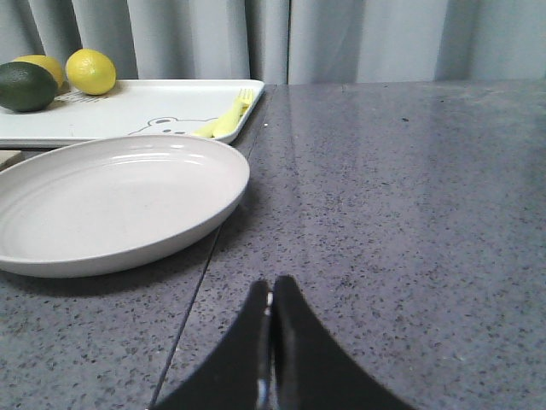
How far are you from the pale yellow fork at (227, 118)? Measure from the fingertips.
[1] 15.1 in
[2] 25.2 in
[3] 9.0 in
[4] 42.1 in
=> 1
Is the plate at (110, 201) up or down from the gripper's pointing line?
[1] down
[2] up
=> 1
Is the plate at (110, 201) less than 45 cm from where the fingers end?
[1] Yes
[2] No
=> 1
